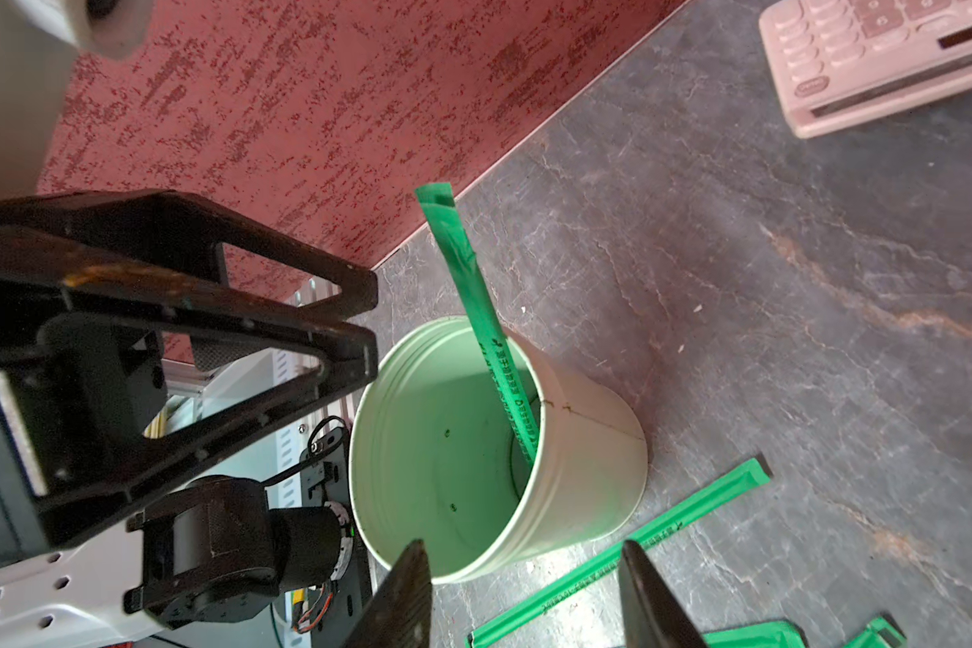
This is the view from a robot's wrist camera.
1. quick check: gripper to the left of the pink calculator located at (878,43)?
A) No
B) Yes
B
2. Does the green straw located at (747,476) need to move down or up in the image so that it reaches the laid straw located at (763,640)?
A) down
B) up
A
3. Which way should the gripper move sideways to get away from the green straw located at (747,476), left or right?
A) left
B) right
A
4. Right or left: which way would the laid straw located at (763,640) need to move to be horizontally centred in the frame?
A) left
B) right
A
